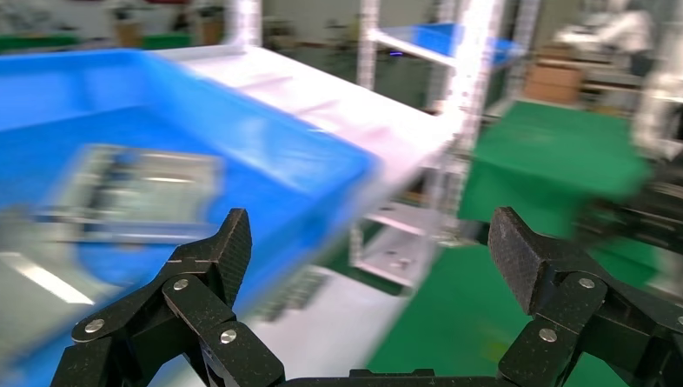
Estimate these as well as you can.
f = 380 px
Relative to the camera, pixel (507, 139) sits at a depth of 61 in.
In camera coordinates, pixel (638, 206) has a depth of 13 in.
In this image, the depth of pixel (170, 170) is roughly 14 in.
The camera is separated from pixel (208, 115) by 17 in.
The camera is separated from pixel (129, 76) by 18 in.
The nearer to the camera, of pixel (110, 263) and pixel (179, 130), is pixel (110, 263).
